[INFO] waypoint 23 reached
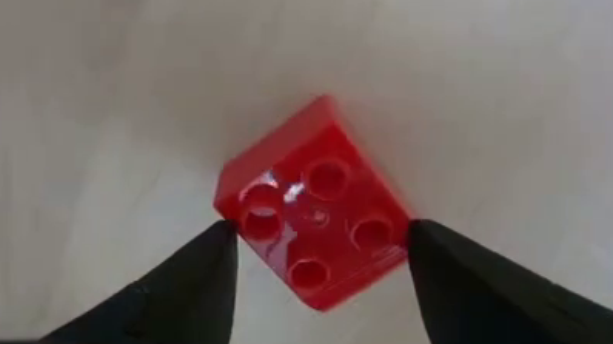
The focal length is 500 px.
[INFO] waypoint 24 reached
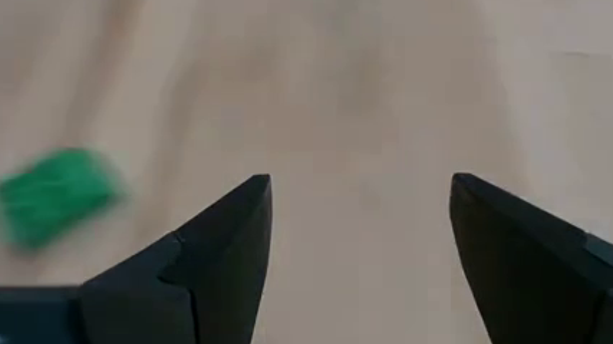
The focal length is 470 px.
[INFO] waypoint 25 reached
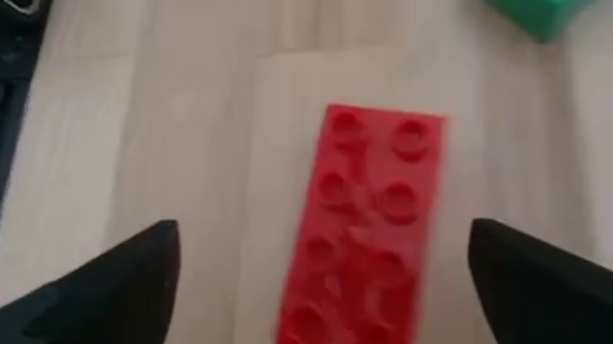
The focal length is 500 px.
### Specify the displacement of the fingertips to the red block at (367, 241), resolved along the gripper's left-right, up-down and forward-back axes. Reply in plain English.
The end effector reaches the red block at (367, 241) with its fingertips after moving 1.0cm to the right, 0.3cm down and 0.4cm forward.

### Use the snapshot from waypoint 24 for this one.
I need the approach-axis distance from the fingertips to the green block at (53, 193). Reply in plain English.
The fingertips would come level with the green block at (53, 193) after a forward move of 7.3cm.

